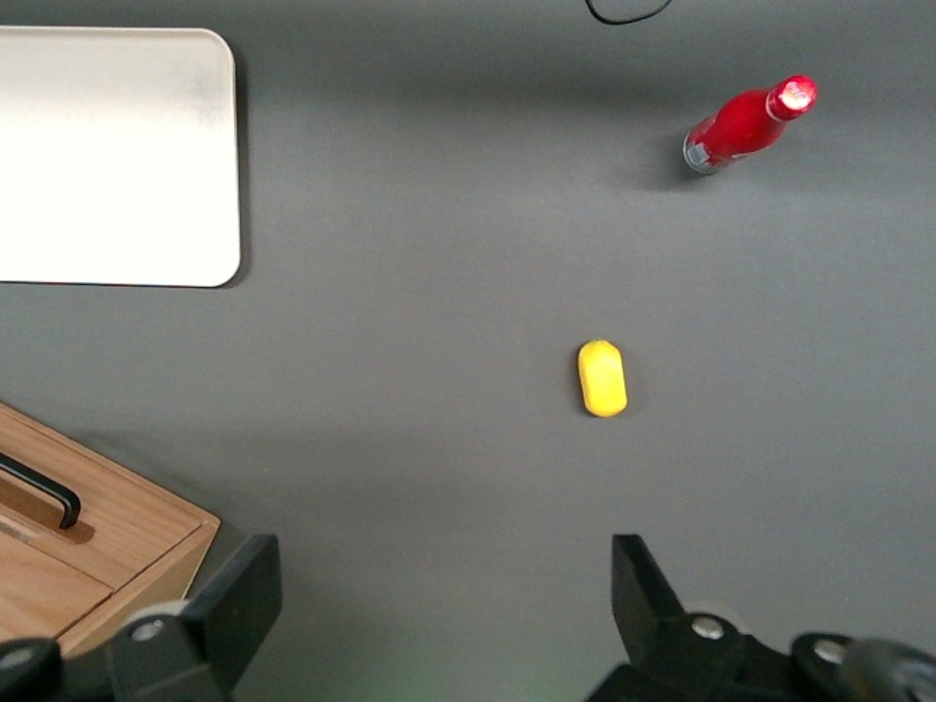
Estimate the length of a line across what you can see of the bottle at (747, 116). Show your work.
Physical size ≈ 4.8 cm
Endpoints: (737, 95), (763, 148)
Size in the image = √((763 - 737)² + (148 - 95)²) = 59 px
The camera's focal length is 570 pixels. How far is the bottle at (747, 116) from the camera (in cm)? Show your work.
Distance from the camera = focal length · physical size / size in the image = 570 · 4.8 / 59 = 46.4 cm
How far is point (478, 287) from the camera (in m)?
0.614
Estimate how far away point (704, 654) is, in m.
0.087
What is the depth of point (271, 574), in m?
0.137
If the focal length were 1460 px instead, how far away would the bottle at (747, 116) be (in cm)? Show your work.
Distance from the camera = focal length · physical size / size in the image = 1460 · 4.8 / 59 = 118.8 cm
